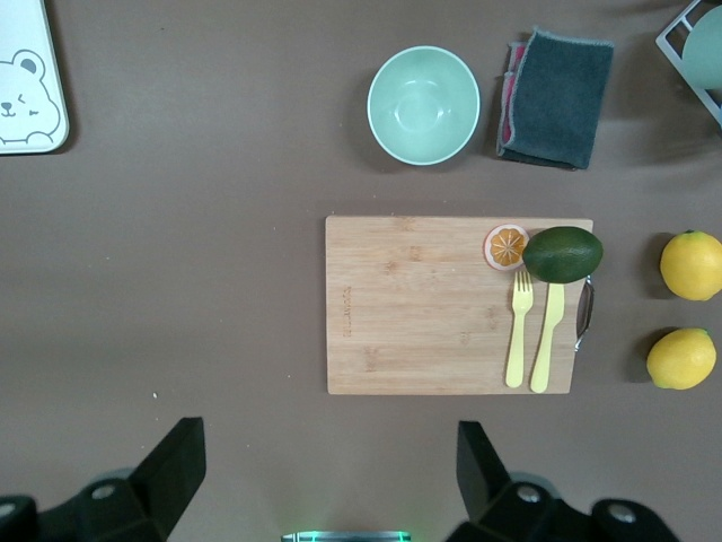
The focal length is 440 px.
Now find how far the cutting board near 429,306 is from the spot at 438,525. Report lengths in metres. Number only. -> 0.354
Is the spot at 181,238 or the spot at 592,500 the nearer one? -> spot at 181,238
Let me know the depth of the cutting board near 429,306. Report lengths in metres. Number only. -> 0.556
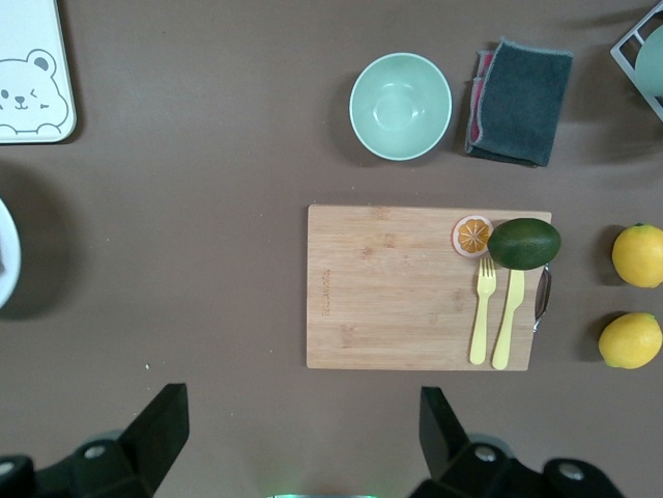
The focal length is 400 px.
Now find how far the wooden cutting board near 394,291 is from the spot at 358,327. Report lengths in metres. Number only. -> 0.073
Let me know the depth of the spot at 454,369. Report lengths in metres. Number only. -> 0.591
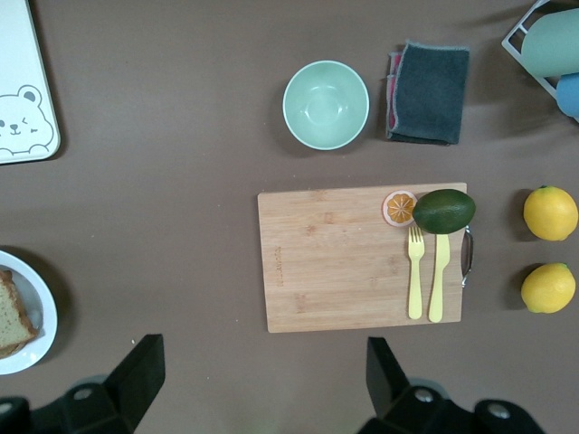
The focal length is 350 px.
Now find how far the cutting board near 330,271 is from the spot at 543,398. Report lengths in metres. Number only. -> 0.464
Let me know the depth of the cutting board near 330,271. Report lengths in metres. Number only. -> 0.571
